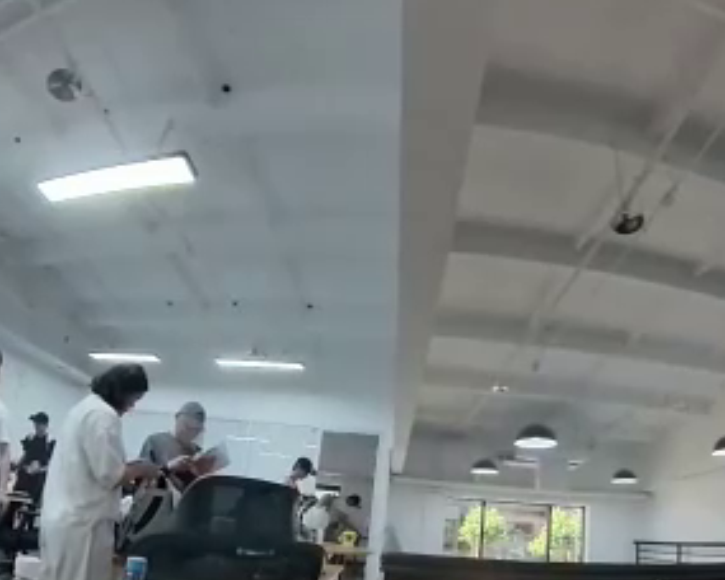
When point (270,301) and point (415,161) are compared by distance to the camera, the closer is point (415,161).
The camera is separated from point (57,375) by 5.15 meters.
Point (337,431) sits 5.22 meters from the camera.
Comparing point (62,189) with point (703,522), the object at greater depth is point (703,522).
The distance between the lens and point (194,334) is 5.93 meters.
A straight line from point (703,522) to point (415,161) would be 6.76 meters long.
